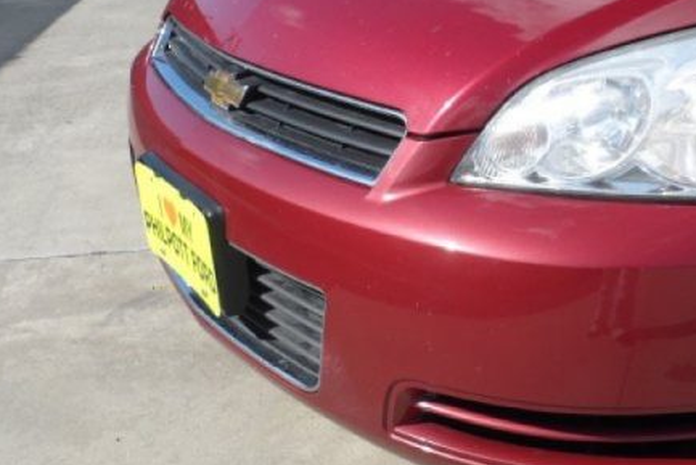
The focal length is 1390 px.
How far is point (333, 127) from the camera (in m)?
1.628
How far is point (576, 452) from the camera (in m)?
1.537
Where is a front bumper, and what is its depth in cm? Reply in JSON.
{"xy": [637, 309], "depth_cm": 142.6}
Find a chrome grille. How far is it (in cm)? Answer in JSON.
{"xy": [285, 111], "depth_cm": 168.8}
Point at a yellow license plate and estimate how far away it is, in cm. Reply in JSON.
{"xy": [179, 235], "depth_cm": 181.2}
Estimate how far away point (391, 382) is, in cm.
156.7
